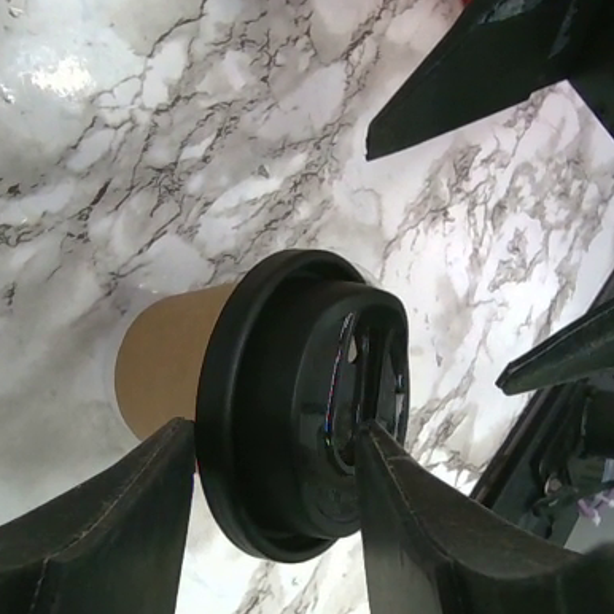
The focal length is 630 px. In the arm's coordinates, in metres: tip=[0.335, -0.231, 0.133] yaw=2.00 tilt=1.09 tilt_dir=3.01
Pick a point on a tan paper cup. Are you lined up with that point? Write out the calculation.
Tan paper cup: pixel (163, 347)
Going straight down, the gripper lands at: (273, 432)
Gap right in the image ≈ 0.018 m (as if seen from straight overhead; perspective puts the point's pixel left of the landing spot)
Gap up in the image ≈ 0.019 m
Image right, in the arm's axes = (cos(yaw), sin(yaw)) = (cos(2.00), sin(2.00)) = (-0.416, 0.909)
Image up, in the arm's axes = (-sin(yaw), cos(yaw)) = (-0.909, -0.416)
Move = gap right × image right + gap up × image up = 0.018 × (-0.416, 0.909) + 0.019 × (-0.909, -0.416) = (-0.025, 0.008) m
New position = tip + move = (0.335, -0.231) + (-0.025, 0.008) = (0.310, -0.223) m
Distance to move = √((-0.025)² + 0.008²) = 0.026 m
Lined up (within 0.02 m)? 0.026 ≥ 0.02, so no
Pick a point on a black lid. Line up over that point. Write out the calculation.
Black lid: pixel (307, 347)
Going straight down, the gripper lands at: (273, 432)
Gap right in the image ≈ 0.005 m
Gap up in the image ≈ 0.021 m
Image right, in the arm's axes = (cos(yaw), sin(yaw)) = (cos(2.00), sin(2.00)) = (-0.416, 0.909)
Image up, in the arm's axes = (-sin(yaw), cos(yaw)) = (-0.909, -0.416)
Move = gap right × image right + gap up × image up = 0.005 × (-0.416, 0.909) + 0.021 × (-0.909, -0.416) = (-0.021, -0.004) m
New position = tip + move = (0.335, -0.231) + (-0.021, -0.004) = (0.314, -0.235) m
Distance to move = √((-0.021)² + (-0.004)²) = 0.021 m
Already lined up (within 0.02 m)? 0.021 ≥ 0.02, so no
